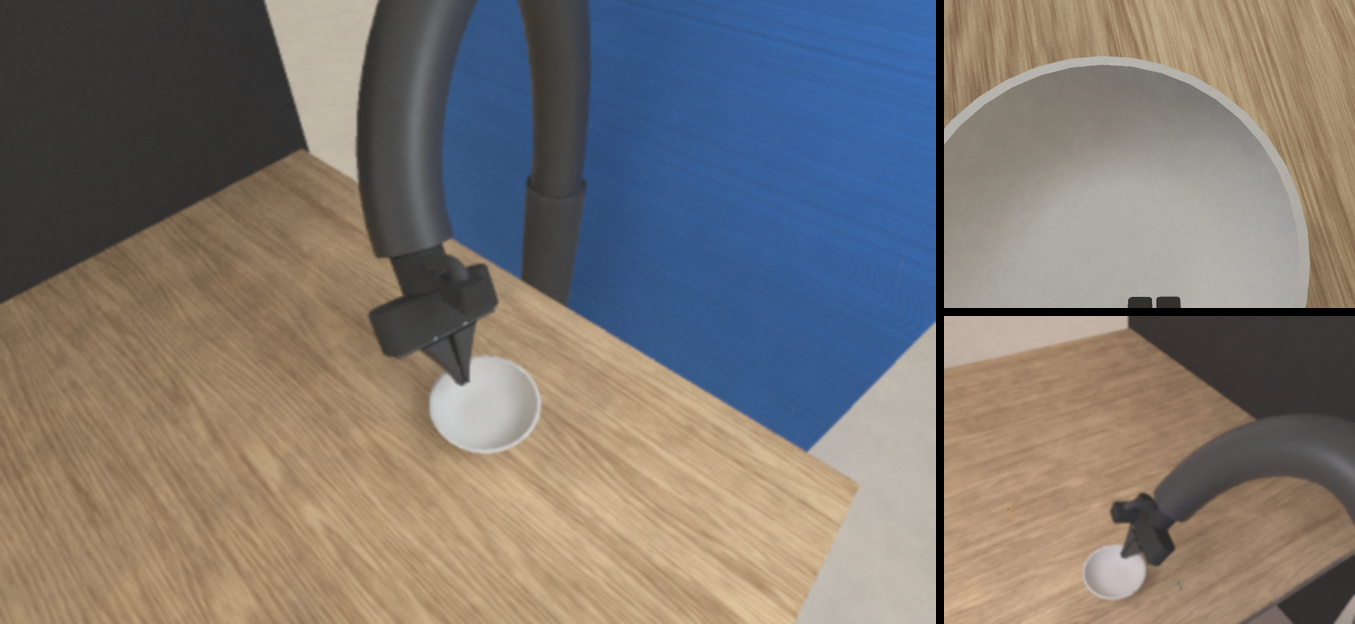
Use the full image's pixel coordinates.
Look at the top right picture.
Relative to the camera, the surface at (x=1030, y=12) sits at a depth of 0.18 m.
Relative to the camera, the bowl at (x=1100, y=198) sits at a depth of 0.16 m.
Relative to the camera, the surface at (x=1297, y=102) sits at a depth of 0.18 m.
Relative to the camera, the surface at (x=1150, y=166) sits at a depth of 0.16 m.
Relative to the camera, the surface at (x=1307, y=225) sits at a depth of 0.17 m.
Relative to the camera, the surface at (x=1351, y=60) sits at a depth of 0.19 m.
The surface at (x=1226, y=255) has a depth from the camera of 0.15 m.
